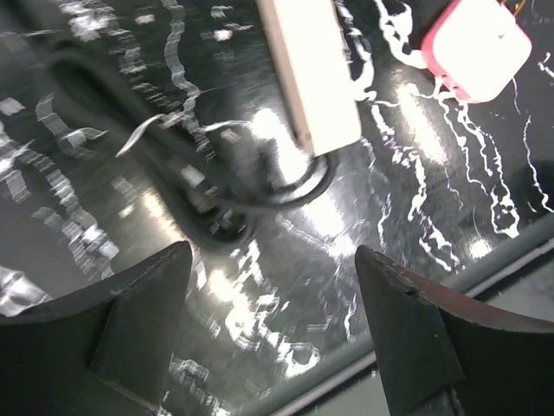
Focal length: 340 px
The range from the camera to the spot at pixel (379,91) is two hundred forty-three millimetres.
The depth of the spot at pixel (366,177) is two hundred fifty-eight millimetres.
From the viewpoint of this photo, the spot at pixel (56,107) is two hundred seventeen millimetres away.
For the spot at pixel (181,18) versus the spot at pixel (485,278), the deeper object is the spot at pixel (485,278).
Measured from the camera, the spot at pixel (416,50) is two hundred thirty-nine millimetres away.
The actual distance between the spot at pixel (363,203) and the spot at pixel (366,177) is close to twenty millimetres.
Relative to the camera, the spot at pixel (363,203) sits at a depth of two hundred sixty-three millimetres.
